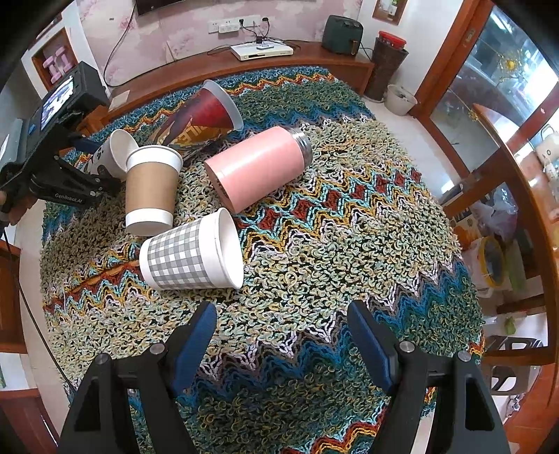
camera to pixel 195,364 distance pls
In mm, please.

83mm.

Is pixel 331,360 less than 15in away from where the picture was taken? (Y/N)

Y.

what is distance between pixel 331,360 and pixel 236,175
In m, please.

0.20m.

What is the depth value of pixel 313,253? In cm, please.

23cm.

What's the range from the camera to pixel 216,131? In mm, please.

227mm.

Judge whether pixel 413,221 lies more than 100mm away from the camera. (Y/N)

Y.

